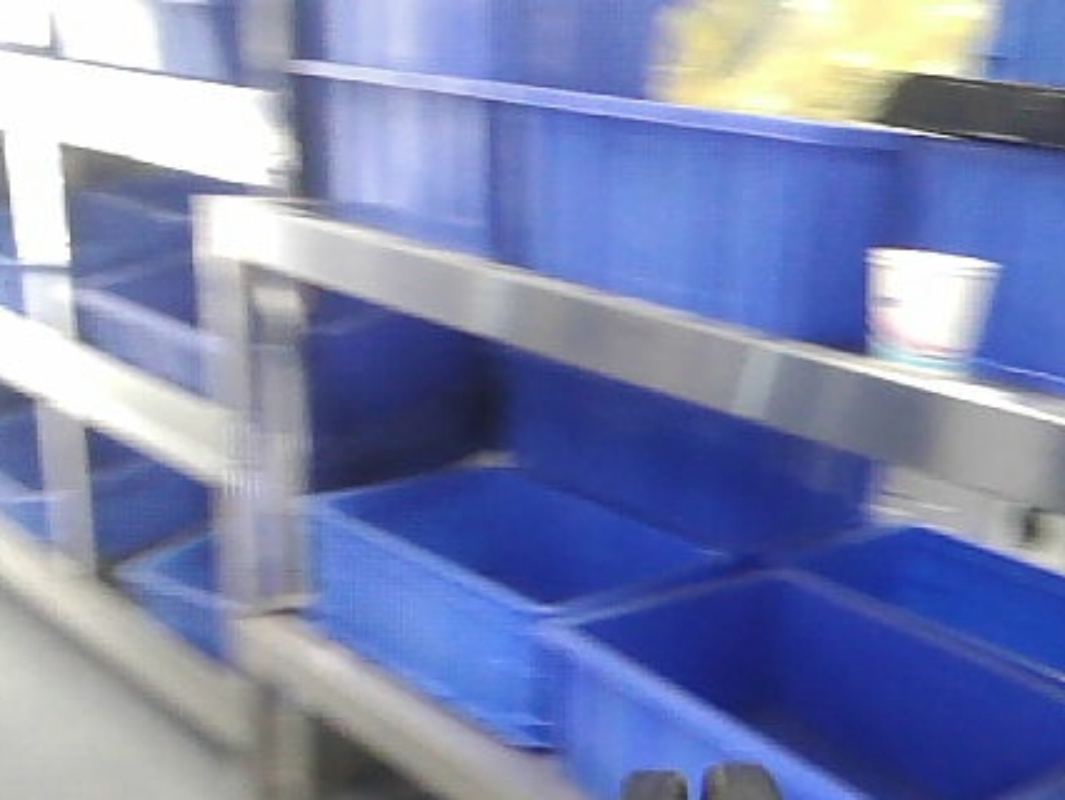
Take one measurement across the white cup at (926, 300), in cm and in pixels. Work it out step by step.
Actual span: about 8.0 cm
Opposite edges: (914, 365), (936, 253)
Apparent span = sqrt((936 - 914)^2 + (365 - 253)^2) = 114 px
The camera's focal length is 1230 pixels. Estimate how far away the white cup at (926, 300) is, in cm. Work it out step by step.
Depth = focal length * actual span / apparent span = 1230 * 8.0 / 114 = 86.3 cm
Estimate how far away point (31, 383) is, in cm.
203.3
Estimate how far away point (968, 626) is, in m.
1.50
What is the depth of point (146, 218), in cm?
206.1
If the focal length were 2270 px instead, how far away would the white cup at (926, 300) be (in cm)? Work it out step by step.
Depth = focal length * actual span / apparent span = 2270 * 8.0 / 114 = 159.3 cm
